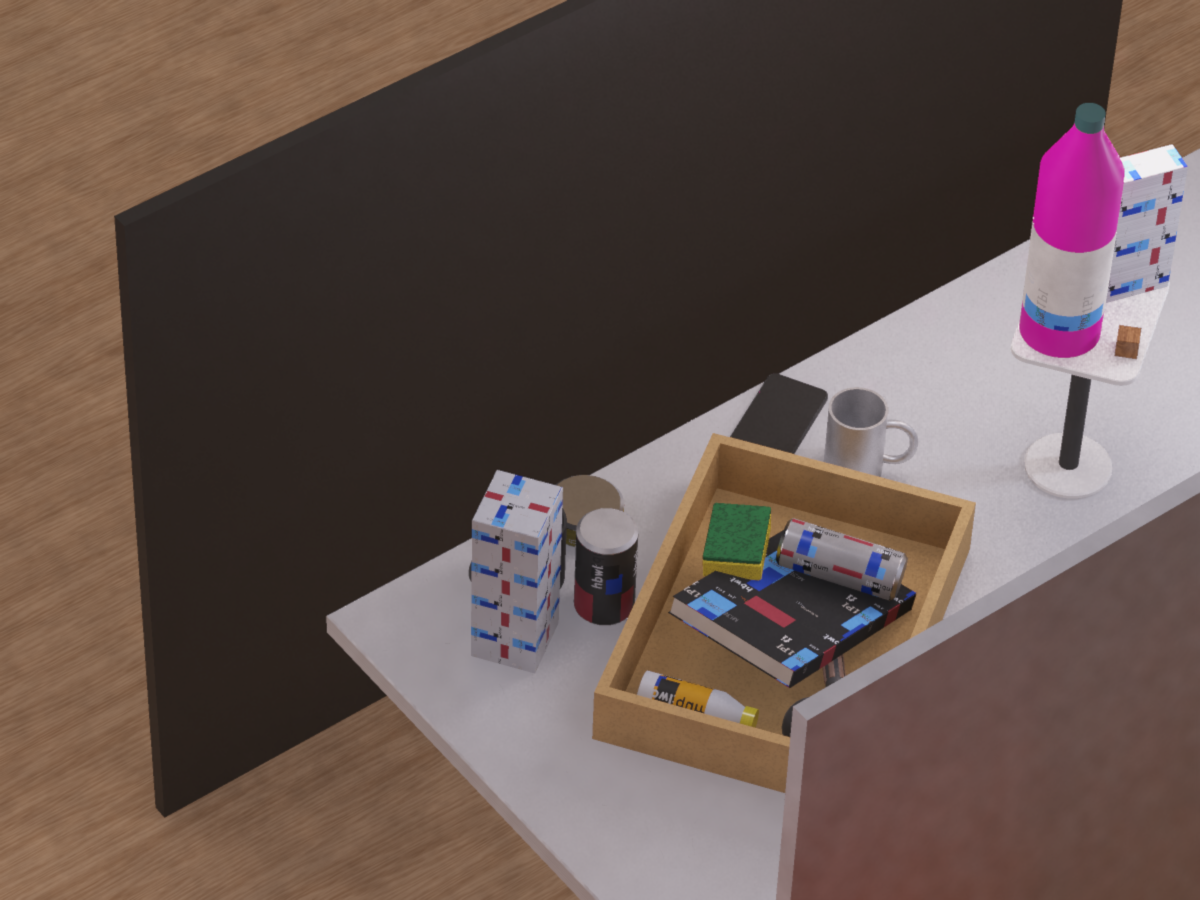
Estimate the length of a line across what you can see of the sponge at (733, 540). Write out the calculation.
Physical span ≈ 6.5 cm
Opposite edges: (706, 538), (767, 543)
Apparent span = sqrt((767 - 706)^2 + (543 - 538)^2) = 61 px
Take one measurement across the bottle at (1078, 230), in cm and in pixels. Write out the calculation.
Physical span ≈ 8.6 cm
Opposite edges: (1032, 224), (1115, 236)
Apparent span = sqrt((1115 - 1032)^2 + (236 - 224)^2) = 84 px
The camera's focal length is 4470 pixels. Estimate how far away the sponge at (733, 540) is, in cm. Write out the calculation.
Distance = focal length * physical span / apparent span = 4470 * 6.5 / 61 = 476.3 cm
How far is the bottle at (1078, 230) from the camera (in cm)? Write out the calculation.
Distance = focal length * physical span / apparent span = 4470 * 8.6 / 84 = 457.6 cm
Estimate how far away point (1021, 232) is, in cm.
591.6
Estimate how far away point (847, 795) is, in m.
4.11
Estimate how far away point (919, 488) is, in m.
4.86
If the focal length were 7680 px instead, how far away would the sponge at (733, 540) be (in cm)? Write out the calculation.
Distance = focal length * physical span / apparent span = 7680 * 6.5 / 61 = 818.4 cm
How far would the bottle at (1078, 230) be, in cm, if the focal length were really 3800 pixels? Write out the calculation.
Distance = focal length * physical span / apparent span = 3800 * 8.6 / 84 = 389.0 cm
